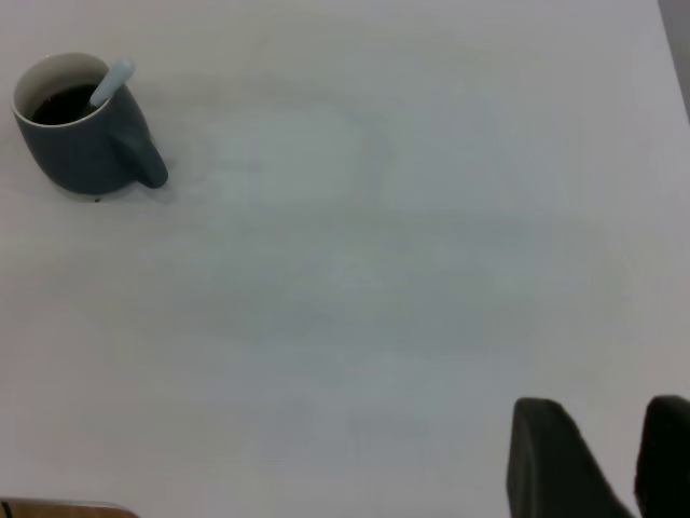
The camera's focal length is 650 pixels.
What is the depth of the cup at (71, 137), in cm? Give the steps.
Real size ≈ 9.1 cm
Edges: (33, 157), (137, 105)
Size in the image = sqrt((137 - 33)^2 + (157 - 105)^2) = 116 px
Distance from the camera = focal length * real size / size in the image = 650 * 9.1 / 116 = 51.0 cm
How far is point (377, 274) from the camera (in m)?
0.534
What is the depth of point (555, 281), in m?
0.536
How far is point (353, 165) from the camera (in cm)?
58.8
